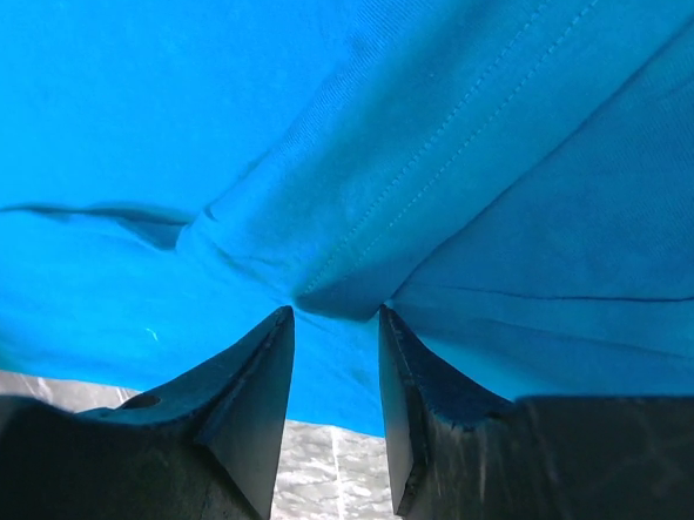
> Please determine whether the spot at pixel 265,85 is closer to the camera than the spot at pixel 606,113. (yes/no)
no
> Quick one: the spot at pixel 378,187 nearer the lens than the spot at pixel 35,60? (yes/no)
yes
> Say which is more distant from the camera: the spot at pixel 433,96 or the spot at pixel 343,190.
the spot at pixel 343,190
